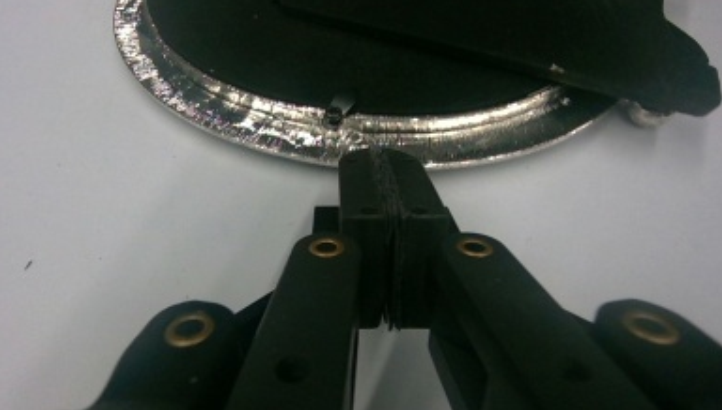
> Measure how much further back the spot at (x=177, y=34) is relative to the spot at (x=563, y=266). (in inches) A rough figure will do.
The spot at (x=177, y=34) sits 1 in further back.
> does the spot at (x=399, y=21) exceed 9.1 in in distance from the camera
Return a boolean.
false
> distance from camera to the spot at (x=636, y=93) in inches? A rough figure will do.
I'd say 4 in.
